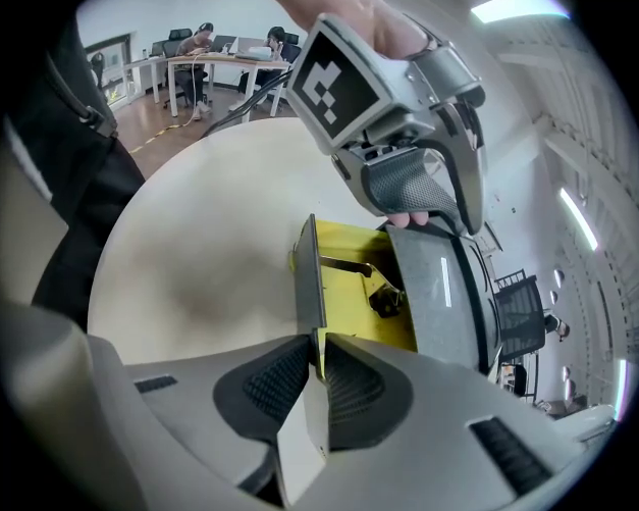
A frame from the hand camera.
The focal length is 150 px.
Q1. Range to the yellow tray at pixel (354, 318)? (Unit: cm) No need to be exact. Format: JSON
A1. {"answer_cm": 15}

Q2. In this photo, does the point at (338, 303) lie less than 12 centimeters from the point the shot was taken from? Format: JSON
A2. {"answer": false}

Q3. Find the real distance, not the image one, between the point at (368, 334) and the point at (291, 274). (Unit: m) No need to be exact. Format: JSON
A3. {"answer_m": 0.10}

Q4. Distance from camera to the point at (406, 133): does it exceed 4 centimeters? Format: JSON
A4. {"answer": true}

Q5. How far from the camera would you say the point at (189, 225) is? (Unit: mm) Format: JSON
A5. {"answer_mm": 133}

